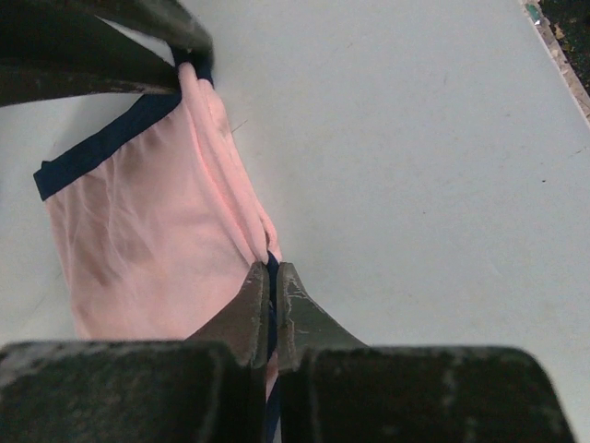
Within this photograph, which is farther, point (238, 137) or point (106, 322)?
point (106, 322)

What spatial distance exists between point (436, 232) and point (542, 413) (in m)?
0.095

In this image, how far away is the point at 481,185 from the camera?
115 millimetres

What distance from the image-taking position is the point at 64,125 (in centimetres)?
23.0

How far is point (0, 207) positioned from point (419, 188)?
31.0 cm

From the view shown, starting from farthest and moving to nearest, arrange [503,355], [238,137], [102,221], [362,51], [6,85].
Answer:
1. [102,221]
2. [238,137]
3. [362,51]
4. [6,85]
5. [503,355]

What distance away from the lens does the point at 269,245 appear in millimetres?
154

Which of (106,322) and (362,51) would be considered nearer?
(362,51)

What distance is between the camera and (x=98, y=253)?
0.663ft

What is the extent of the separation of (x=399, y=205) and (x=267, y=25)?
83 mm

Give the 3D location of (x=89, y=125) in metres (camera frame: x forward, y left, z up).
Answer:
(0.216, 0.114, 0.054)

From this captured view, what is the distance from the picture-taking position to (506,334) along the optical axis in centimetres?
11.5

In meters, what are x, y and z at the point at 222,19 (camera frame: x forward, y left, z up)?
(0.159, 0.029, 0.081)

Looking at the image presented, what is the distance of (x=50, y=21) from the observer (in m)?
0.118

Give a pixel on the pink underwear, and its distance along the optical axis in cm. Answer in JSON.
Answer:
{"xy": [150, 236], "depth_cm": 18.4}

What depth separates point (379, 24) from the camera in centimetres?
12.6

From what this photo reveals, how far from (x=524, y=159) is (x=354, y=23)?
0.067 metres

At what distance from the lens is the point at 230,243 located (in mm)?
163
